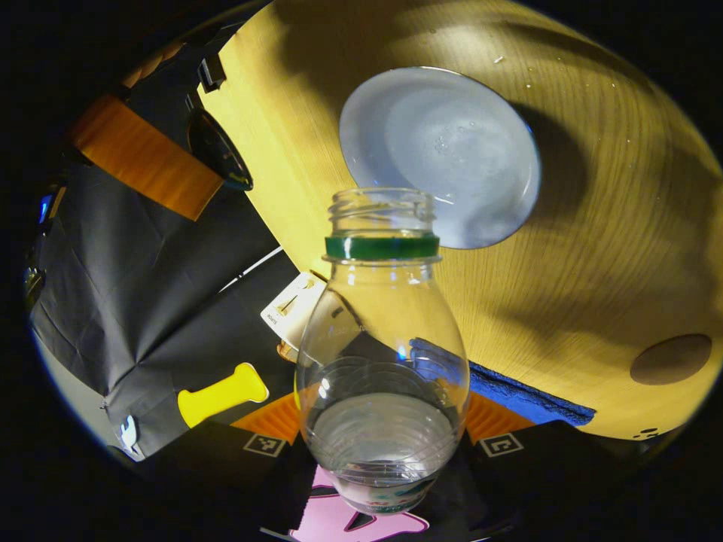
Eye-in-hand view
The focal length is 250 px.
<question>Which is closer to the camera if you compare pixel (555, 213) and pixel (468, 273)?
A) pixel (468, 273)
B) pixel (555, 213)</question>
<answer>B</answer>
<question>depth check: pixel (306, 235) beyond pixel (276, 421)?
A) Yes
B) No</question>
<answer>A</answer>
<question>From this vantage point, how far off is pixel (397, 347)?
A) 194 mm
B) 316 mm
C) 73 mm
D) 119 mm</question>
<answer>C</answer>
<question>Is pixel (444, 441) less than 130 mm out from the lens?
A) No
B) Yes</question>
<answer>B</answer>
<question>Depth to pixel (558, 303), please.
A) 598 mm
B) 145 mm
C) 294 mm</question>
<answer>B</answer>
<question>How far is pixel (444, 441) from pixel (276, 421)?
A) 142 mm
B) 70 mm</question>
<answer>B</answer>
